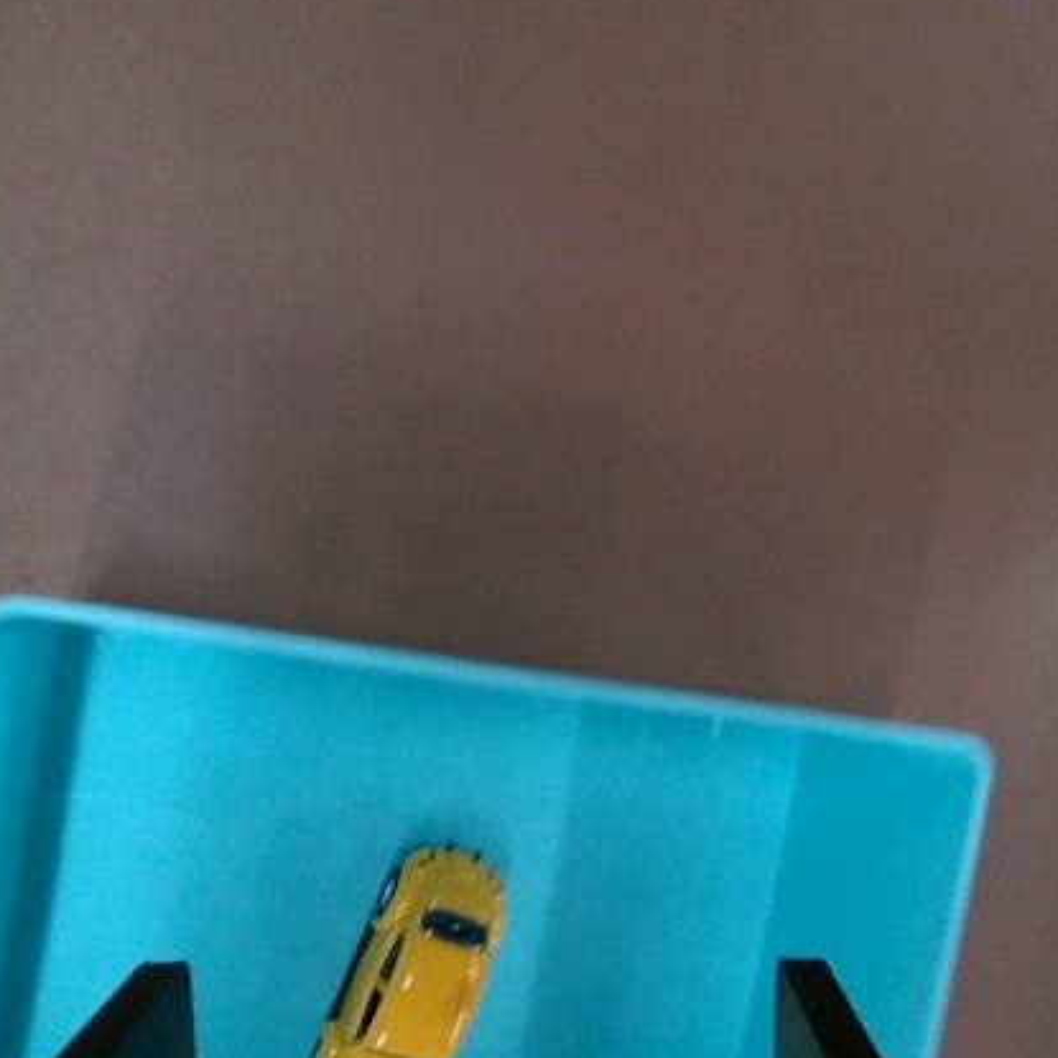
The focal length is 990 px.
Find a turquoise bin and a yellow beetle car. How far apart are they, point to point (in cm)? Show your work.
Turquoise bin: at (164, 786), depth ≈ 34.2 cm
Yellow beetle car: at (414, 987), depth ≈ 33.5 cm
Offset in the image plane ≈ 11.0 cm
Depth offset = 34.2 − 33.5 = 0.7 cm
Total distance = √(offset in the image plane² + depth offset²) = √(11.0² + 0.7²) = 11.0 cm
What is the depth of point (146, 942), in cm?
34.5
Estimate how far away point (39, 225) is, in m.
0.318
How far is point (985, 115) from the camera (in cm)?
43.2
